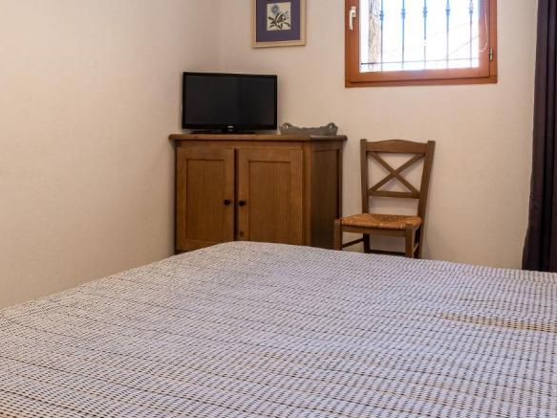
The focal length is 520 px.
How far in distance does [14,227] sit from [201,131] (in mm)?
1350

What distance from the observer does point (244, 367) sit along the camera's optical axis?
1.12 metres

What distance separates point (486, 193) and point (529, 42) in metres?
0.93

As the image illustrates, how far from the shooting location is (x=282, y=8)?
3.58 meters

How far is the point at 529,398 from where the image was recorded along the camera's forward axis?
0.93 meters

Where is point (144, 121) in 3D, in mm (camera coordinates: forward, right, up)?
(3311, -805, 549)

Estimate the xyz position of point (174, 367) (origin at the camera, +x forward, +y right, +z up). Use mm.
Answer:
(1136, -202, -314)

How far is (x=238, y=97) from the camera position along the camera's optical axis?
357 centimetres

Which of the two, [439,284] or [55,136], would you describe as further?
[55,136]

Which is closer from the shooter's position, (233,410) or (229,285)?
(233,410)

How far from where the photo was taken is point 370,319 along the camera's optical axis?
4.51 feet

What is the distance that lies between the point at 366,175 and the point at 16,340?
239cm

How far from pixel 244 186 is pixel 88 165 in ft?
2.87

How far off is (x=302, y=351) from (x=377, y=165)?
231 cm

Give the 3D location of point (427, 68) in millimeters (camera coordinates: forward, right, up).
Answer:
(3173, 949, 895)

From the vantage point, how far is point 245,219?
3333 mm

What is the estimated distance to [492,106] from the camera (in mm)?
2973

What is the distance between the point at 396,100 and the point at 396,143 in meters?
0.27

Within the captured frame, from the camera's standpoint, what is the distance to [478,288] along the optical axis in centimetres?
160

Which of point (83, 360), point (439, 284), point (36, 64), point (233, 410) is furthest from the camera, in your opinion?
point (36, 64)

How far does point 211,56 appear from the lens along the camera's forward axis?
3.82m

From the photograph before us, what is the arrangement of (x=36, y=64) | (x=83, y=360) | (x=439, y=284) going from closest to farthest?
(x=83, y=360) < (x=439, y=284) < (x=36, y=64)

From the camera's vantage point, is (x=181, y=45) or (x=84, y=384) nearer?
(x=84, y=384)
